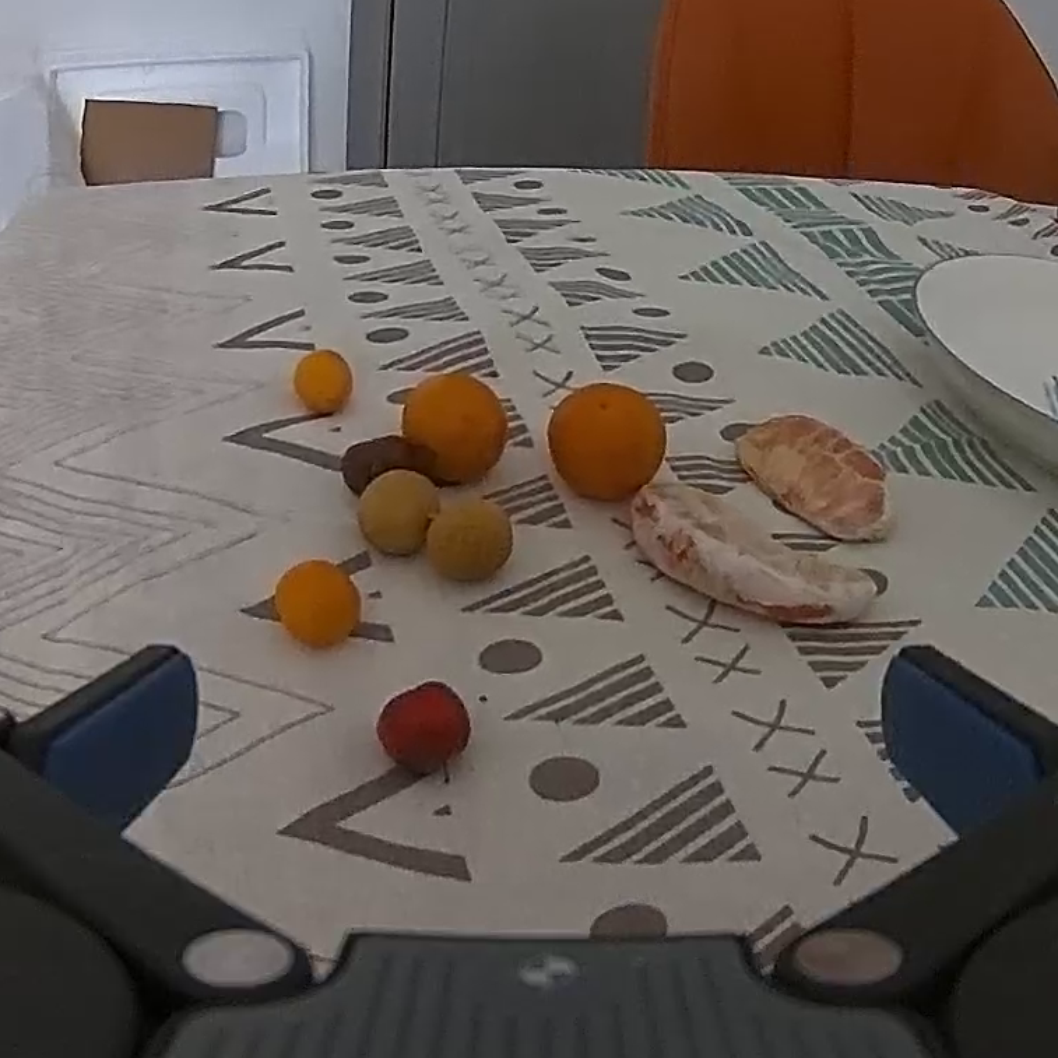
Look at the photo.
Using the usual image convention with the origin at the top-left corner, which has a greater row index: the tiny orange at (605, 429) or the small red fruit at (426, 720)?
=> the small red fruit
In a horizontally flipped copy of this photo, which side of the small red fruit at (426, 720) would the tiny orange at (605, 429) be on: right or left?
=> left
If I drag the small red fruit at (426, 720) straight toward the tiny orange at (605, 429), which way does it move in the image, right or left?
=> right
